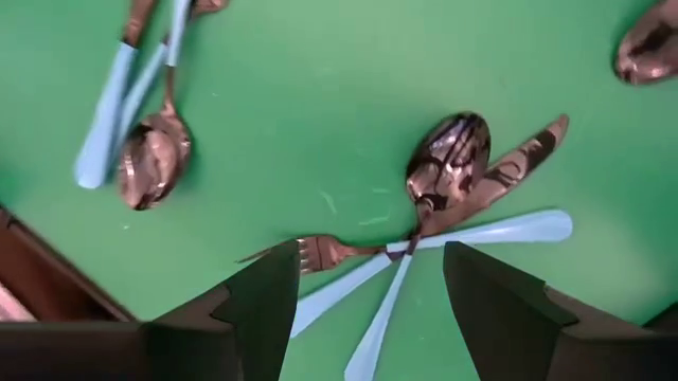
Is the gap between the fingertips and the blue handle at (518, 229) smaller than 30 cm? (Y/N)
Y
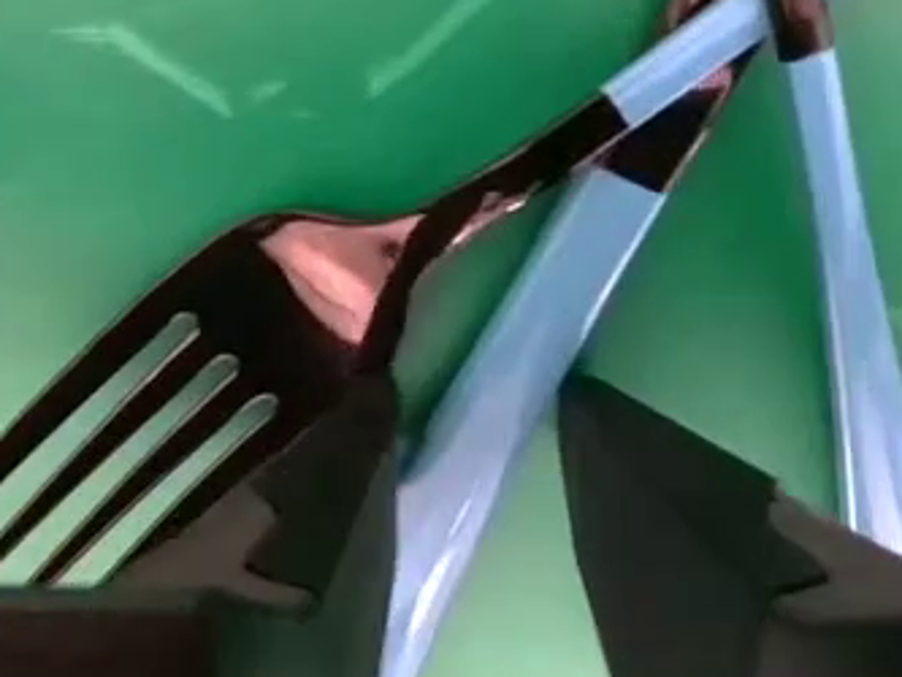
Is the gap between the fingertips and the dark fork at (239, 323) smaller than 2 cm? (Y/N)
N
